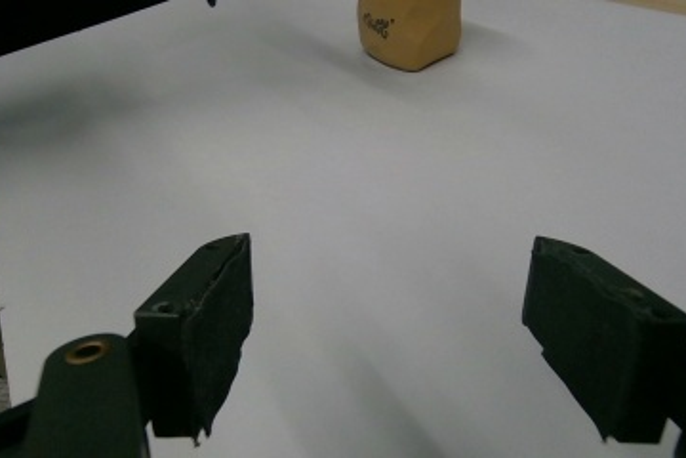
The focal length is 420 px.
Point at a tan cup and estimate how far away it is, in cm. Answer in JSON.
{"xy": [408, 33], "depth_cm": 30.0}
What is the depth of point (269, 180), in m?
0.259
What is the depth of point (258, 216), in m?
0.238
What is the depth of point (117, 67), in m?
0.413
